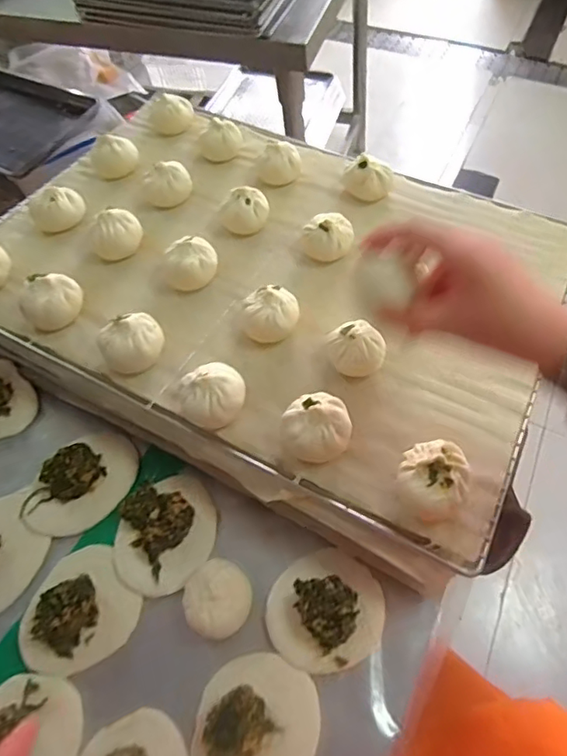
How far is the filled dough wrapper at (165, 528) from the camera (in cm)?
46.6
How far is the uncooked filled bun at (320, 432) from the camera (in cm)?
42.2
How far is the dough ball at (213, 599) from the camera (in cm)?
42.4
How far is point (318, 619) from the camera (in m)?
0.410
